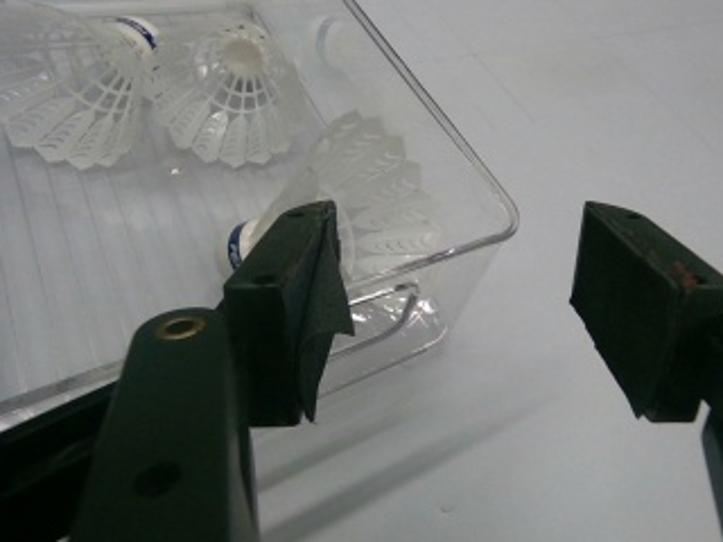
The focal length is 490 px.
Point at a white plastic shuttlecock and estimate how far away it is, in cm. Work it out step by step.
Location: (224, 91)
Endpoints: (152, 77), (301, 104)
Apparent size = √((301 − 152)² + (104 − 77)²) = 151 px
True size ≈ 6.7 cm
Distance from the camera = focal length × true size / apparent size = 490 × 6.7 / 151 = 21.7 cm
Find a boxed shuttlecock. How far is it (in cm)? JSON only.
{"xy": [163, 118], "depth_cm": 21.3}
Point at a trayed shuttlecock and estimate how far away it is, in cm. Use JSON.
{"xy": [358, 175], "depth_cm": 17.4}
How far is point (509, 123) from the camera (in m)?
0.299
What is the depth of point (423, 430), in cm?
18.0
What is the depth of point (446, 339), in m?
0.203
